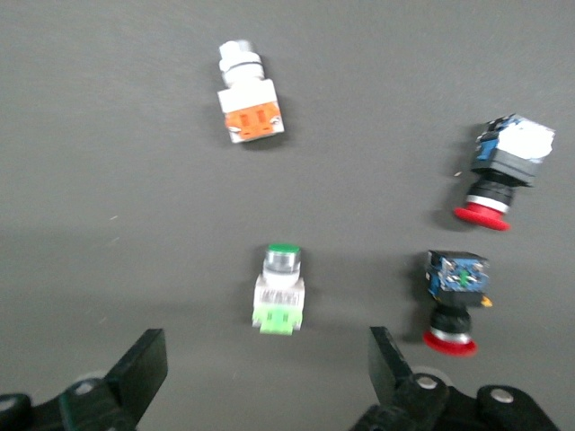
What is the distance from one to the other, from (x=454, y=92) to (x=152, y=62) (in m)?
0.225

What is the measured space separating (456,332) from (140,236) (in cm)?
25.3

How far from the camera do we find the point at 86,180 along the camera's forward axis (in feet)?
0.868

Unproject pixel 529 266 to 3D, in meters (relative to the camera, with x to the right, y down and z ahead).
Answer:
(0.196, 0.038, 0.282)

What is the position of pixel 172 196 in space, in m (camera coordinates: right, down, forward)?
(-0.090, -0.018, 0.268)

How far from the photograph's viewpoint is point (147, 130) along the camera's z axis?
0.852 ft

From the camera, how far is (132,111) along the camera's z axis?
25.7cm

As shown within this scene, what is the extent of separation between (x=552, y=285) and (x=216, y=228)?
0.918ft

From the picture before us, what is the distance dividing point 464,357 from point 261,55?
0.969 feet

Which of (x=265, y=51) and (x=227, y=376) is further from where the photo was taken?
(x=227, y=376)

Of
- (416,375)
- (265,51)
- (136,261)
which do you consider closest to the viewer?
(416,375)

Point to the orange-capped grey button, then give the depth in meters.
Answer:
(251, 102), 0.232 meters

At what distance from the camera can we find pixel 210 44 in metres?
0.251

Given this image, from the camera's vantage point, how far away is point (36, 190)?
26.5 cm

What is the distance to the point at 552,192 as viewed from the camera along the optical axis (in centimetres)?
27.3

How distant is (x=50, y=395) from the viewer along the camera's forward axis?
0.960ft

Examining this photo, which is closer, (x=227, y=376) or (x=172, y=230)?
(x=172, y=230)

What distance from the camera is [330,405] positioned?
30.0cm
